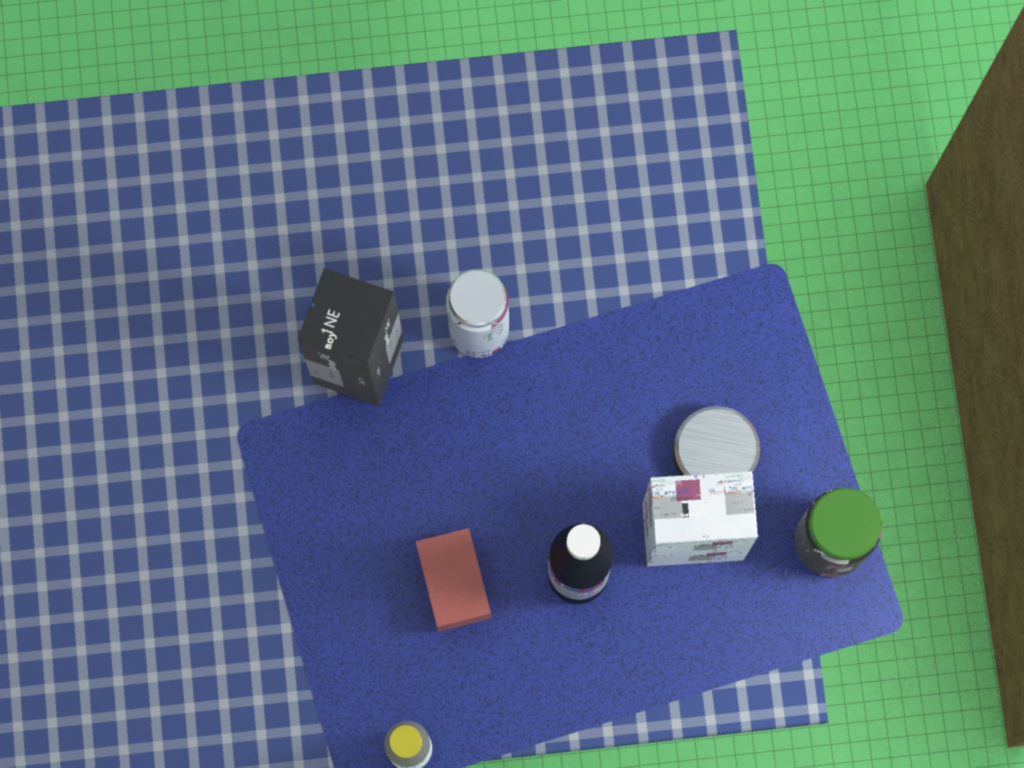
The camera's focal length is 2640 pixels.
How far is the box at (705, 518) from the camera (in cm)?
259.2
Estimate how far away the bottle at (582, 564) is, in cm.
251.4
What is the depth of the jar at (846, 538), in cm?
250.1
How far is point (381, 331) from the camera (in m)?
2.485
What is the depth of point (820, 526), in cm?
252.1
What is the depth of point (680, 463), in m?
2.624
